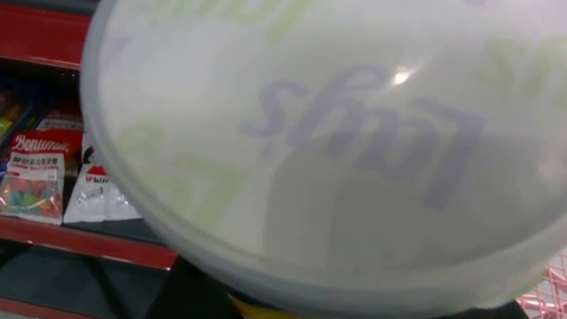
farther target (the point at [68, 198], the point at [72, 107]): the point at [72, 107]
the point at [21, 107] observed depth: 74.8 centimetres
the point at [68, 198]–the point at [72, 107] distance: 21.0 centimetres
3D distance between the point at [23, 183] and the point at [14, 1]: 46.4 centimetres
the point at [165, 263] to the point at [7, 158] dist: 35.0 centimetres
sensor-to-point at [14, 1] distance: 29.4 centimetres
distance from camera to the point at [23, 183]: 65.6 centimetres
